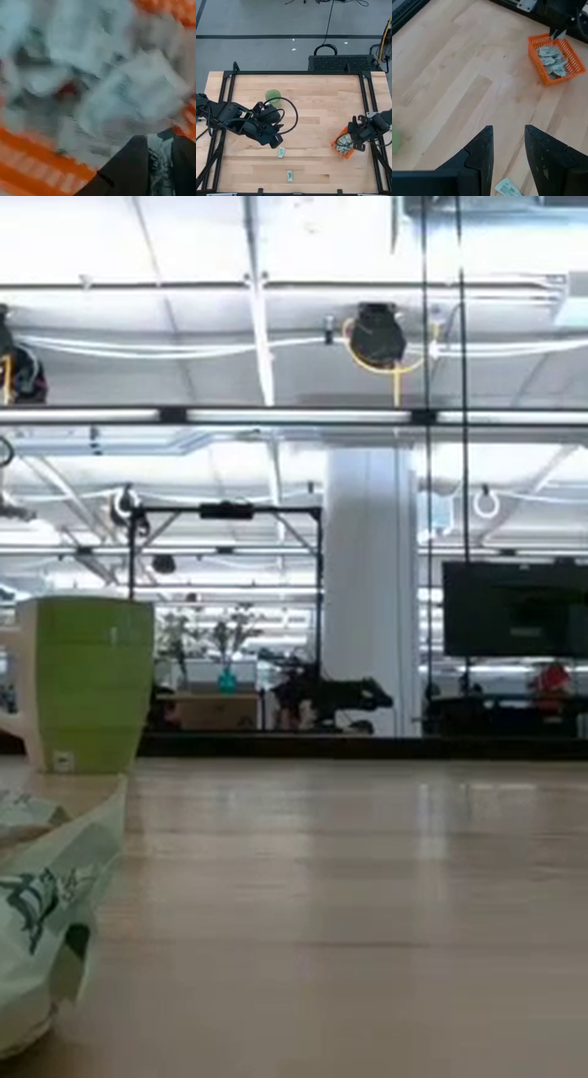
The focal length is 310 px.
(1) How much further from the lens than the surface at (190, 192) is the surface at (4, 4) in centimetres?
Solution: 5.4 cm
(2) The surface at (81, 144) is how far from the surface at (144, 5) in centimetres?
Solution: 7.5 cm
(3) What depth would a depth sensor at the camera report for the surface at (54, 67) in centimetres?
Solution: 14.5 cm
(4) Depth to the surface at (186, 103), please. In centimetres, please.
Solution: 15.3 cm
(5) please estimate depth for the surface at (58, 78)
In centimetres, please.
Solution: 14.5 cm
(6) Give an estimate of the distance between the surface at (54, 67) and the surface at (4, 4). In centimetres, please.
Solution: 3.4 cm
